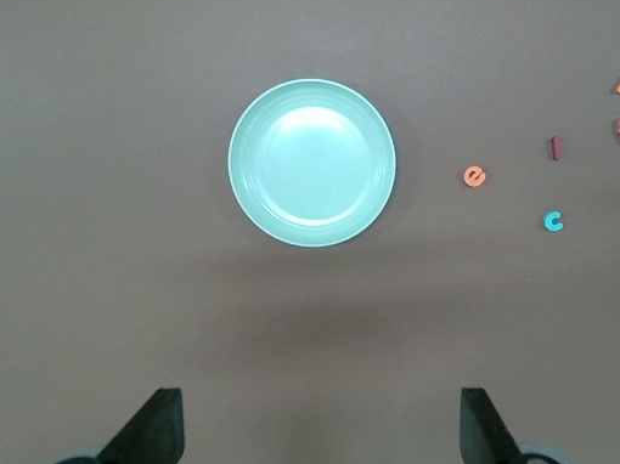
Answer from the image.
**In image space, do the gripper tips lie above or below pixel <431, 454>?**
In the photo, the gripper tips are above pixel <431, 454>.

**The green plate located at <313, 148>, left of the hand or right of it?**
Looks like left.

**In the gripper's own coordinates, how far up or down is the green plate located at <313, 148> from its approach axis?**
The green plate located at <313, 148> is 11.3 cm up.

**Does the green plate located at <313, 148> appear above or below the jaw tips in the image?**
The green plate located at <313, 148> appears above the jaw tips in the image.

